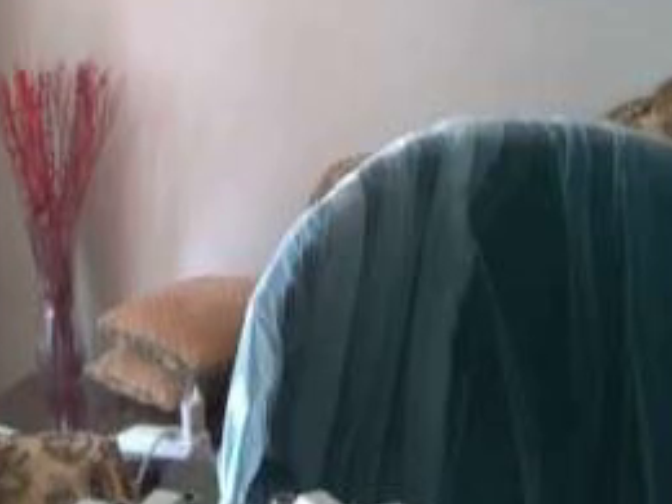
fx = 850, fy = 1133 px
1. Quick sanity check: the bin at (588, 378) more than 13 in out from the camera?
Nope.
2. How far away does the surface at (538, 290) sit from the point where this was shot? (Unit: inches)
10.3 in.
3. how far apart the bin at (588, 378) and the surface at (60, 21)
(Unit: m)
2.619 m.
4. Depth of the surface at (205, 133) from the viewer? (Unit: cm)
262.9 cm.
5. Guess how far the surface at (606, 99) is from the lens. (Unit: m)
2.485 m.
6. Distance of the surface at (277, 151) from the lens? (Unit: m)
2.623 m.
